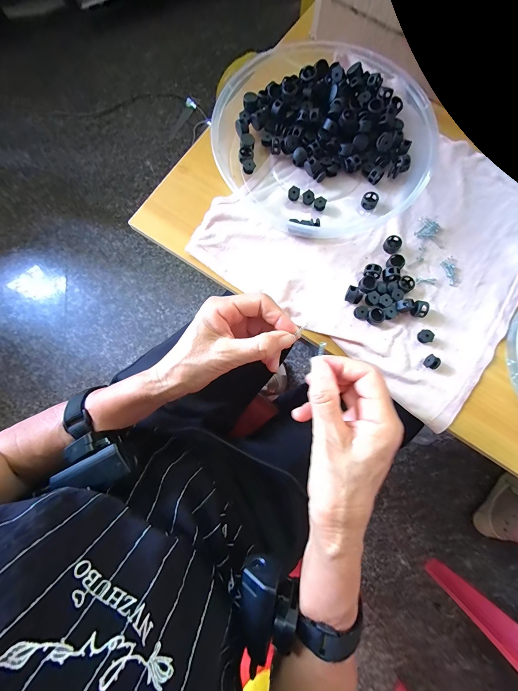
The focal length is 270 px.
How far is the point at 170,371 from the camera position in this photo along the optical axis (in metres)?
0.229

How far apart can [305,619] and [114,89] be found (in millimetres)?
1585

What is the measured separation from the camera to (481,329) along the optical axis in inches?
11.02

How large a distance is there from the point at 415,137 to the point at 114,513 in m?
0.481

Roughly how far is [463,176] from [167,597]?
498 mm

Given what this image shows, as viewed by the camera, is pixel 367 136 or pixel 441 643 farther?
pixel 441 643

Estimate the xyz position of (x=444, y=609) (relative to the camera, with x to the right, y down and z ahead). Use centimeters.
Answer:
(48.6, 69.0, 70.3)

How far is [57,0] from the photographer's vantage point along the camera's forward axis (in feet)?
3.151

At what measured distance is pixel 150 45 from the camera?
1.020 metres

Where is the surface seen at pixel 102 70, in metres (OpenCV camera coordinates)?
(-0.579, -1.020, 0.995)

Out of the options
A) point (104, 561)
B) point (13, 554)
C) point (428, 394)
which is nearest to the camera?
point (13, 554)

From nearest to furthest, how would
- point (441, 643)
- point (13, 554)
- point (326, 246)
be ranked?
point (13, 554), point (326, 246), point (441, 643)

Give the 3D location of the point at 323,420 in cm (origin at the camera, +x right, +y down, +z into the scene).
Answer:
(4.5, 5.2, 18.8)

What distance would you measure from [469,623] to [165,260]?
4.310ft

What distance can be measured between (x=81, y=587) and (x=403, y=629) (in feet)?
3.049

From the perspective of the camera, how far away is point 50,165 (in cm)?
96.7

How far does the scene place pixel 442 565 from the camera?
0.700 meters

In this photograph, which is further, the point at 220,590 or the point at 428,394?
the point at 428,394

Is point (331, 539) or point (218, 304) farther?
point (218, 304)

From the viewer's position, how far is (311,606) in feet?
0.663

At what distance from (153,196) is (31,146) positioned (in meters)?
1.035

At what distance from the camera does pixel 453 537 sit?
0.741 m

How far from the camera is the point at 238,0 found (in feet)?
3.056
